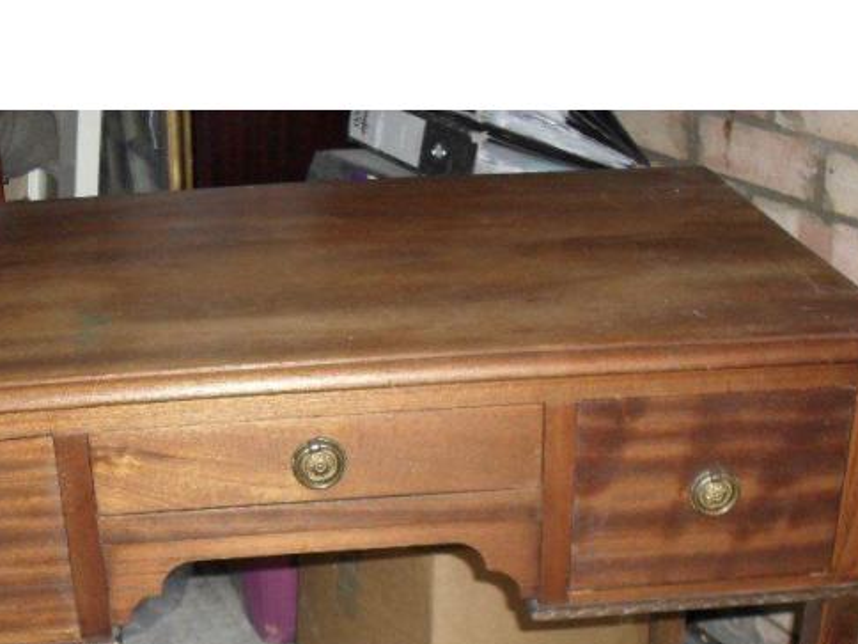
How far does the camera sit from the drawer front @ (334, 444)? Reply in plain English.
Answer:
The camera is separated from the drawer front @ (334, 444) by 163.1 cm.
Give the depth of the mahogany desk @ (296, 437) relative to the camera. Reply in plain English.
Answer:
From the viewpoint of this photo, the mahogany desk @ (296, 437) is 162.8 cm away.
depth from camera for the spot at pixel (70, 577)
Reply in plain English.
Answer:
Along the camera's viewing axis, the spot at pixel (70, 577) is 166.7 cm out.
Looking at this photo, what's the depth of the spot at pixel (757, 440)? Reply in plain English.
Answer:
Looking through the camera, the spot at pixel (757, 440) is about 166.3 cm away.
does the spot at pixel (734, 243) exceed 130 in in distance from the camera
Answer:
nope
